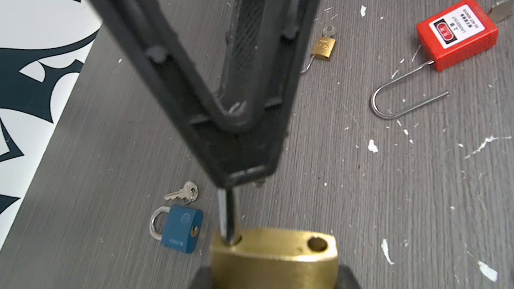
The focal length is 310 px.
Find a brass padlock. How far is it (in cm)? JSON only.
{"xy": [274, 275], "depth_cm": 8.2}
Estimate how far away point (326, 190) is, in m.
0.26
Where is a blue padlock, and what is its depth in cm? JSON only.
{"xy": [182, 225], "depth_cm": 29.8}
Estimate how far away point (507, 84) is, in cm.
23.0
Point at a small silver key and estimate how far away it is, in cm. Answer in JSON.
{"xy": [188, 193], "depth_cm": 32.4}
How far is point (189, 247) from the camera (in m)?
0.29
